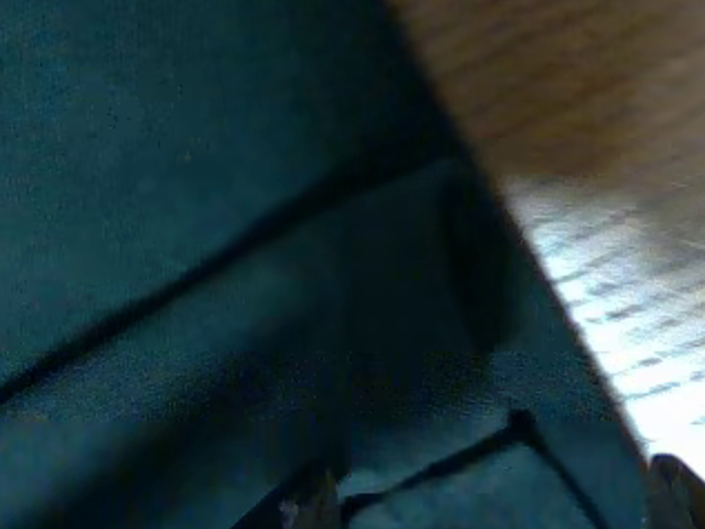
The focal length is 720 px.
Calculate the distance from pixel [599, 487] to pixel [141, 290]. Give it in millimetres. Number only.
93
depth of pixel [661, 343]
Give it in millimetres. Number only.
120
What is the distance between the camera and pixel [141, 290], in millimetres? Number only.
141
Pixel [599, 487] is how far from the camera, in millimetres? Number only.
132
What distance separates pixel [14, 298] from the camera, in millimetres? Number only.
149
Let me know the depth of pixel [401, 212]. Give it in millimetres. Number only.
123
